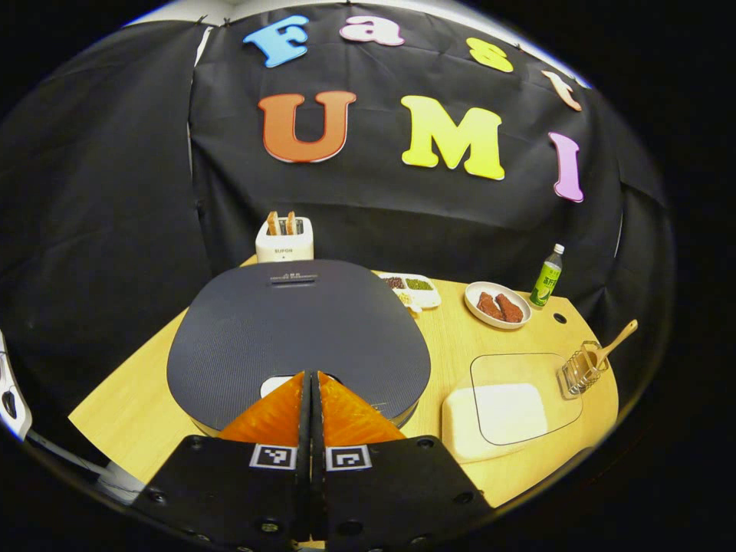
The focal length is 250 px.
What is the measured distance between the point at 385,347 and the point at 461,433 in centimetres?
19.7

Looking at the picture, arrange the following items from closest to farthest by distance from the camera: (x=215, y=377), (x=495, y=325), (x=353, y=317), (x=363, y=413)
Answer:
(x=363, y=413) → (x=215, y=377) → (x=353, y=317) → (x=495, y=325)

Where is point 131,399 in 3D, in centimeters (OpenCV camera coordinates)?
(-34.2, 21.8, 18.6)

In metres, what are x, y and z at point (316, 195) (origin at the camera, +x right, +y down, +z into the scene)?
(-0.143, -0.267, 0.667)

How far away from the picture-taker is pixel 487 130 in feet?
1.78

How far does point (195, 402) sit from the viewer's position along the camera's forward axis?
0.10m

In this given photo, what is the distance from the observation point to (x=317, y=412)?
0.10 metres

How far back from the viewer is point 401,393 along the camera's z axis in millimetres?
143

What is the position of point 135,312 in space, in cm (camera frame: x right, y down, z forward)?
(-72.1, 13.0, 49.9)

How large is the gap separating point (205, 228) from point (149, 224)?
0.708ft

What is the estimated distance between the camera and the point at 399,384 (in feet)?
0.49

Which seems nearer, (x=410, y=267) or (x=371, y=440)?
(x=371, y=440)

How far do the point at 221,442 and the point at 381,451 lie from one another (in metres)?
0.06

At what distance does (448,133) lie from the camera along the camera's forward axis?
568 millimetres

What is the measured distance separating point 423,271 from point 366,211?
0.28 m

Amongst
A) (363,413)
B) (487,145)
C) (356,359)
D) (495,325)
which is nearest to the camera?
(363,413)

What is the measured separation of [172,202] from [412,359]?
803 mm

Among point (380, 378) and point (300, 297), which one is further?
point (300, 297)

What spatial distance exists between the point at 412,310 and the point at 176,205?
0.77 m

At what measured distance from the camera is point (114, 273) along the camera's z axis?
41.2 centimetres

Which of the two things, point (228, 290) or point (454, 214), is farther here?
point (454, 214)

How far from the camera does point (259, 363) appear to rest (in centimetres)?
14.3

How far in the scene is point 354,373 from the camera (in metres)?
0.15
